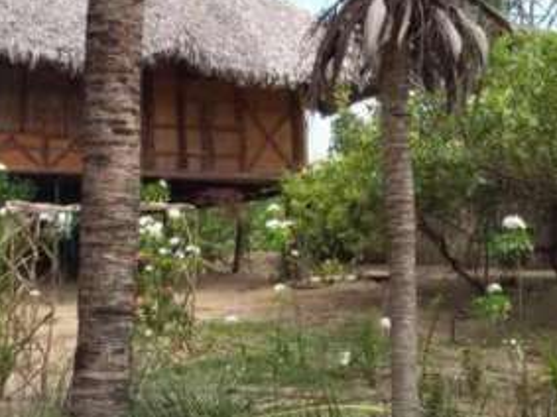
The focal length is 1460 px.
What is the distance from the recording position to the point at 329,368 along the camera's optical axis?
10262mm

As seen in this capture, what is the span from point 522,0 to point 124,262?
22.1 ft

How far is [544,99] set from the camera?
1485 cm

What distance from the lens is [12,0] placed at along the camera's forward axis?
18675mm

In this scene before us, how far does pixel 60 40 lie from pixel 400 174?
1019cm

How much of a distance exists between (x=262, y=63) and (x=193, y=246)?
24.3ft

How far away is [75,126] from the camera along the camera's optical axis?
19.7m

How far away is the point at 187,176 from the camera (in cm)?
2026

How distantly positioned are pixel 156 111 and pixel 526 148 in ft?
22.5

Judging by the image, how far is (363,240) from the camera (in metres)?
16.4

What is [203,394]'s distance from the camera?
6421 mm

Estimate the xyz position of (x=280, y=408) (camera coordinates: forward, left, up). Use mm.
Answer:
(5742, -10, -776)

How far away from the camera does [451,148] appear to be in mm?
15313

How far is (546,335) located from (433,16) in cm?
720

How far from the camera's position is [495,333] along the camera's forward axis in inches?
611

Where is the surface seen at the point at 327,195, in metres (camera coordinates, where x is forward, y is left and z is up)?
(16.15, -0.55, 0.14)

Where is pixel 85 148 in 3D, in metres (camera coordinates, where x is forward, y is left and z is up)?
(4.79, 0.62, 0.20)

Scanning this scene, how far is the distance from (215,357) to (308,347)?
1.55 m
